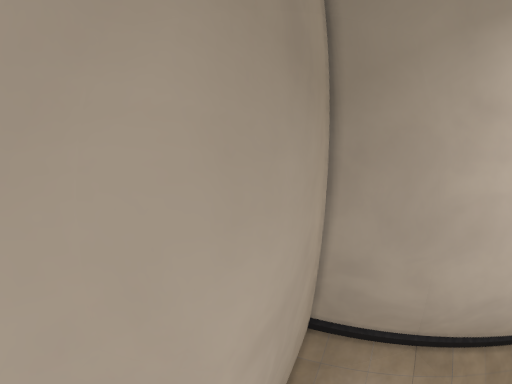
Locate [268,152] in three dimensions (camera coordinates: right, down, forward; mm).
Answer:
(11, -36, 209)

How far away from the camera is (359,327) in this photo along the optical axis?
1130mm

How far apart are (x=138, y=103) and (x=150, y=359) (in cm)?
12.7

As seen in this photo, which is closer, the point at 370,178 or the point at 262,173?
the point at 262,173

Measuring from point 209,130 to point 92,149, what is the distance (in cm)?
6.9

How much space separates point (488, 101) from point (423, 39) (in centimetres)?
24.5

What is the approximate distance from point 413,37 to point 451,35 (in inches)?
4.29

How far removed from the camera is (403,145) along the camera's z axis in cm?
54.5

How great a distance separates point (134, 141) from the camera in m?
0.079

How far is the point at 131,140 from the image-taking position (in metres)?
0.078

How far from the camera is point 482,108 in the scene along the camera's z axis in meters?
0.374

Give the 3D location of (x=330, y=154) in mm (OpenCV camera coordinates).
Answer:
(222, -112, 659)

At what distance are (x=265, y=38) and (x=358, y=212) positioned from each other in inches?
26.89

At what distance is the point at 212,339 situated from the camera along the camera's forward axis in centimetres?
15.7

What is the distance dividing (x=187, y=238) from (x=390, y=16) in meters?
0.627

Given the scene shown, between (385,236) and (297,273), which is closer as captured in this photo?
(297,273)

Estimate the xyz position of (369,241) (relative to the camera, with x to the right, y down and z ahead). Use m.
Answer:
(0.418, 0.182, 0.771)

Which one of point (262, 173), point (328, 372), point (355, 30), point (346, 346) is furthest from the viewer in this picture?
point (346, 346)

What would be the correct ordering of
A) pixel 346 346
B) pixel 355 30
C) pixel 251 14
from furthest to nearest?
pixel 346 346 → pixel 355 30 → pixel 251 14

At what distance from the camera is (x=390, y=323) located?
3.288ft

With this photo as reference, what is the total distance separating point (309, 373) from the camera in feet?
3.343

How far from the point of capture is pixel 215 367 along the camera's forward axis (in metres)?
0.167

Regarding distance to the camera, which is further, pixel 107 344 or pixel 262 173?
pixel 262 173
